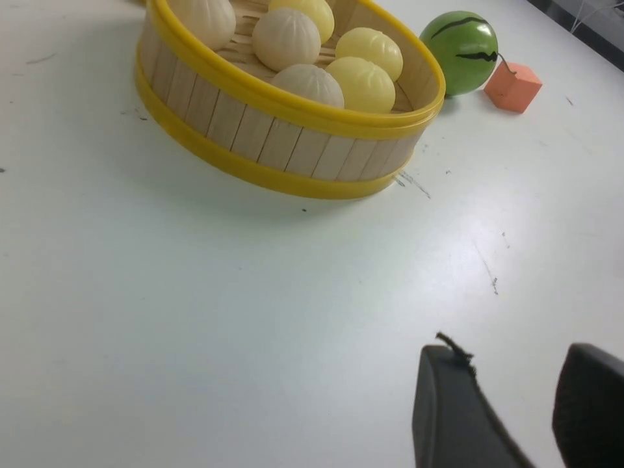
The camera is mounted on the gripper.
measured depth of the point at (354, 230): 0.389 m.
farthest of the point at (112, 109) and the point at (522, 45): The point at (522, 45).
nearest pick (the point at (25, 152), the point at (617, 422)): The point at (617, 422).
